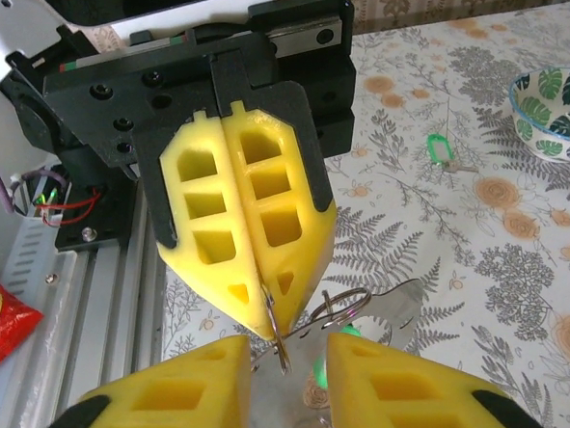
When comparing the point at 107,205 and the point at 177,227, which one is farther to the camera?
the point at 107,205

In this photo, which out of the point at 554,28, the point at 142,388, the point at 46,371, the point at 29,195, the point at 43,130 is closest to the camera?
the point at 142,388

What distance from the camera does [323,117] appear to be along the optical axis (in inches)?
6.02

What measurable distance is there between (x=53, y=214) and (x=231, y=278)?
0.365 meters

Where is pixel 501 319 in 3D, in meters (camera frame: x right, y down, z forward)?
(0.164, 0.080, 0.284)

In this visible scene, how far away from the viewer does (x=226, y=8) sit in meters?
0.122

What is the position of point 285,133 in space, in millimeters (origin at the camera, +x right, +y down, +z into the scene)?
(0, -23, 107)

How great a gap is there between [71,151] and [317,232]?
0.332 metres

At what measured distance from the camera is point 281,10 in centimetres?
11.9

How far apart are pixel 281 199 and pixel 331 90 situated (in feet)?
0.195

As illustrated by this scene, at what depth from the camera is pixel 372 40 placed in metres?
0.572

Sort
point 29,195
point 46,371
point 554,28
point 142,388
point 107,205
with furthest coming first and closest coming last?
point 554,28 > point 29,195 > point 107,205 > point 46,371 > point 142,388

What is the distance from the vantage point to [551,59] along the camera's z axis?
499 mm

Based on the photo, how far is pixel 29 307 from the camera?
12.13 inches

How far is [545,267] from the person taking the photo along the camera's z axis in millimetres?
308

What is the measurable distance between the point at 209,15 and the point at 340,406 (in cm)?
12.1

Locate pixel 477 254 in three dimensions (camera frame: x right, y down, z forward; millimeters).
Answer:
(165, 34, 321)

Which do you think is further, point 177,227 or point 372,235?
point 372,235

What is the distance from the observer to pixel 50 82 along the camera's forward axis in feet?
0.372

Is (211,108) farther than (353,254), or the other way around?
(353,254)

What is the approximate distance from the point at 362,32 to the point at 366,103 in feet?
0.907

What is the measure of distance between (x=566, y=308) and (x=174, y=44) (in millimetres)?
325

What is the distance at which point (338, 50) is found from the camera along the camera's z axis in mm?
136
